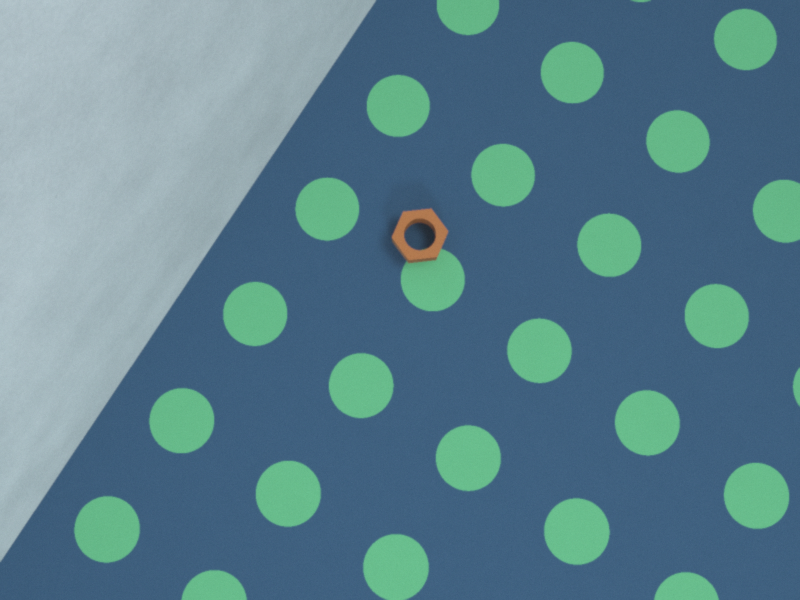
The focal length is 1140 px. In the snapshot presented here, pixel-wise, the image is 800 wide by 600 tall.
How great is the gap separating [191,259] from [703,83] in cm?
14.4

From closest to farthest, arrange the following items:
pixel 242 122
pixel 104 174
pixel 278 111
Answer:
pixel 104 174 → pixel 242 122 → pixel 278 111

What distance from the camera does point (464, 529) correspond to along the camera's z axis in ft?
0.970

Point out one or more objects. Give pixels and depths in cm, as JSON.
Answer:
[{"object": "nut", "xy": [419, 218], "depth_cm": 29.7}]

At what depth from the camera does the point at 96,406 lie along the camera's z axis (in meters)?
0.291

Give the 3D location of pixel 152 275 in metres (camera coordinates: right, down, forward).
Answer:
(-0.058, -0.006, 0.266)

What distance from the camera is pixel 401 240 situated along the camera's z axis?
0.296m

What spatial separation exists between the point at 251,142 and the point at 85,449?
93mm

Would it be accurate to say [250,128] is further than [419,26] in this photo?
No

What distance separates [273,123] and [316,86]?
0.081ft

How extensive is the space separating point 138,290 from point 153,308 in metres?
0.023

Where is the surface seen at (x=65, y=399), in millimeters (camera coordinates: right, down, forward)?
(-77, 23, 260)

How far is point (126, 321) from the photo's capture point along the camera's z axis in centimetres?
26.9

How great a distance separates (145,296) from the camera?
0.271 meters

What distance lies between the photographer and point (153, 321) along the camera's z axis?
11.54 inches

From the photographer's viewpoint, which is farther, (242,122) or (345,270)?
(345,270)

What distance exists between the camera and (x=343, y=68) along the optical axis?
0.307 metres

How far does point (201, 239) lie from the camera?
28.8 cm
